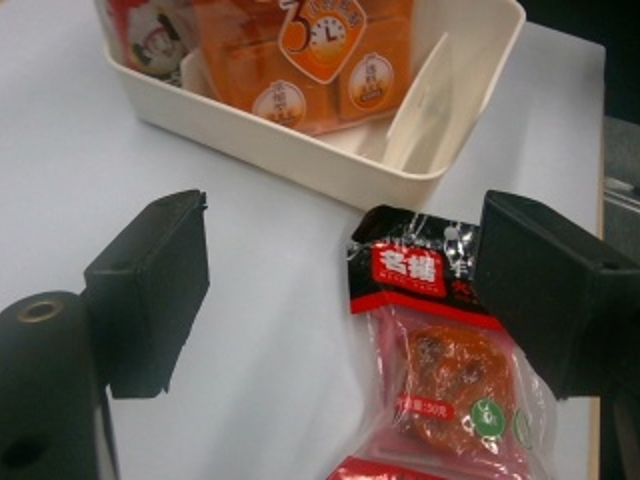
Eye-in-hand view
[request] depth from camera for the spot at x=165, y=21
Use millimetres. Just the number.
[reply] 257
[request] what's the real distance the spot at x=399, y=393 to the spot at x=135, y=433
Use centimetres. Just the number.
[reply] 12.1
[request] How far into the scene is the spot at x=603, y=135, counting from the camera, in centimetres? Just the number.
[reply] 35.5
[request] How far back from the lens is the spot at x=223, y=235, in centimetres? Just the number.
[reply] 26.1
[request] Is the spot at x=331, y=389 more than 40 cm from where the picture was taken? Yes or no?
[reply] No
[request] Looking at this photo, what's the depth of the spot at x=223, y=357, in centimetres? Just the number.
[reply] 22.0
